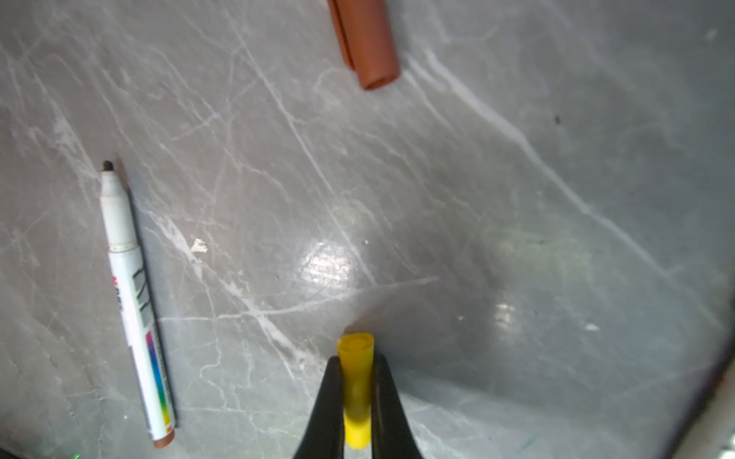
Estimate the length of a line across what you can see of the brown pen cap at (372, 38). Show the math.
Real size ≈ 1.4 cm
Endpoints: (339, 47), (392, 34)
Apparent size = sqrt((392 - 339)^2 + (47 - 34)^2) = 55 px
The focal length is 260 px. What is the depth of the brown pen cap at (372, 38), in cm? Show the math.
Distance = focal length * real size / apparent size = 260 * 1.4 / 55 = 6.6 cm
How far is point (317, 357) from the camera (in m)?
0.102
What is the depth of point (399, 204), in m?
0.079
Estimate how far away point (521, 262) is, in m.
0.075
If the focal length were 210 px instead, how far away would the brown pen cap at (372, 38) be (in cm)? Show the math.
Distance = focal length * real size / apparent size = 210 * 1.4 / 55 = 5.3 cm
